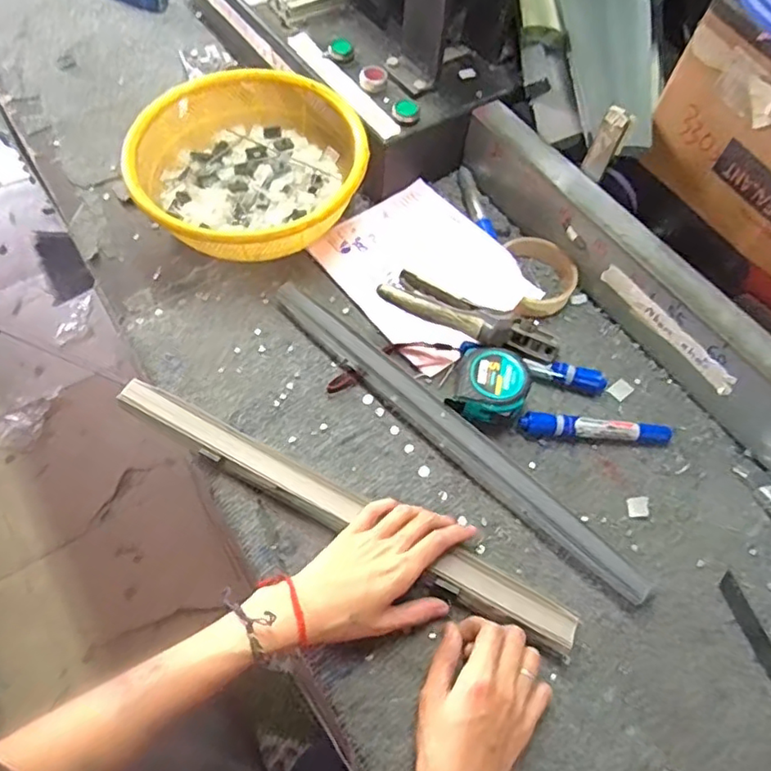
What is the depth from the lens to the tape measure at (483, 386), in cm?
52.5
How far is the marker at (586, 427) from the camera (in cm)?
52.4
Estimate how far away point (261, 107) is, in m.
0.569
